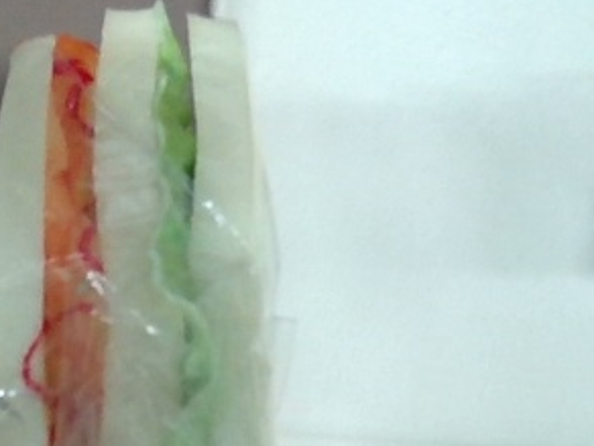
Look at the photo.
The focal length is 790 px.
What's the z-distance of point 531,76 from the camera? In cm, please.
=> 29.9 cm
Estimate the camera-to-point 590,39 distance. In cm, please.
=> 29.7 cm
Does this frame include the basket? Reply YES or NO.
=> NO
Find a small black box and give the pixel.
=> I can't find the small black box in this picture.
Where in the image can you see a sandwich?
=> 125,377
